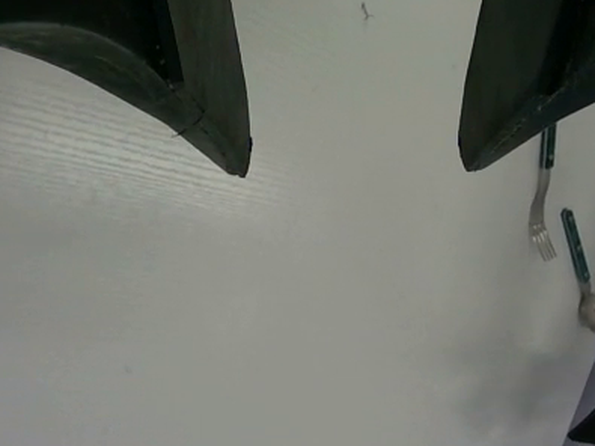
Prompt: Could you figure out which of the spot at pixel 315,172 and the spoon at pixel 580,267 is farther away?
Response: spoon at pixel 580,267

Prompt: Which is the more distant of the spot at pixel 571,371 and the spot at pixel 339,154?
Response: spot at pixel 571,371

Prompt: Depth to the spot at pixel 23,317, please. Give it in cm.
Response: 33.8

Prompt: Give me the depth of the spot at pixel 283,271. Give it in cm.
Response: 43.7

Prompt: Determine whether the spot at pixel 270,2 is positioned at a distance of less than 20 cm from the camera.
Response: No.

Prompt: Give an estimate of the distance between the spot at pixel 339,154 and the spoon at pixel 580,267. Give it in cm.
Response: 40.3

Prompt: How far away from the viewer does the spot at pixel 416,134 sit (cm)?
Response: 48.2

